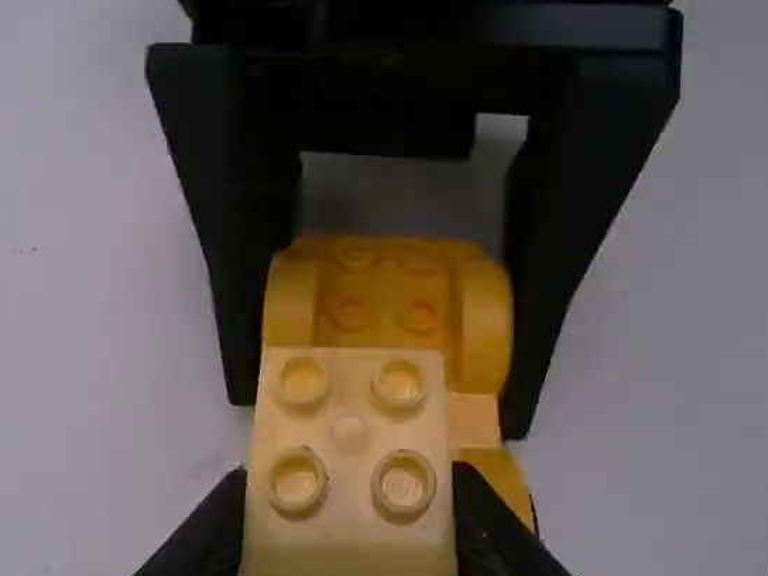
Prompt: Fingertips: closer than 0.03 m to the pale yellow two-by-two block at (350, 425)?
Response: Yes

